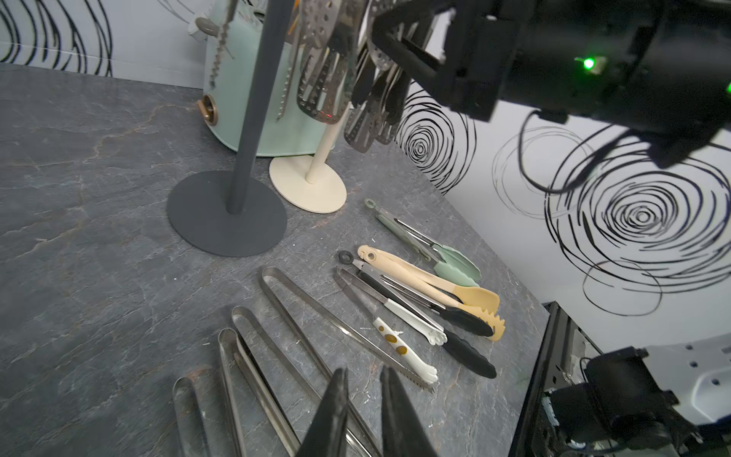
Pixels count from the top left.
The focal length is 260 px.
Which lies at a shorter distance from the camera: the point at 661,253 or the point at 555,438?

Going with the point at 555,438.

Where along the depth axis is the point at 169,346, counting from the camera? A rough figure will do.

Around 22 centimeters.

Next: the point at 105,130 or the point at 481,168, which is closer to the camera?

The point at 105,130 sits closer.

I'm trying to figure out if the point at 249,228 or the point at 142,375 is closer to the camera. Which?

Going with the point at 142,375.

